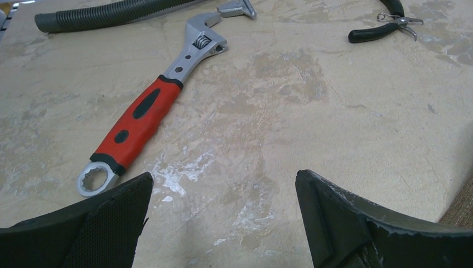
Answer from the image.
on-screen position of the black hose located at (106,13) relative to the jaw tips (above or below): Above
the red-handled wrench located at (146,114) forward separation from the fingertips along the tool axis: 8cm
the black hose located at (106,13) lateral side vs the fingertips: Left
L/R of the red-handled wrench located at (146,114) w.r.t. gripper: Left
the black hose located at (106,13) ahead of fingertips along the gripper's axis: 25cm
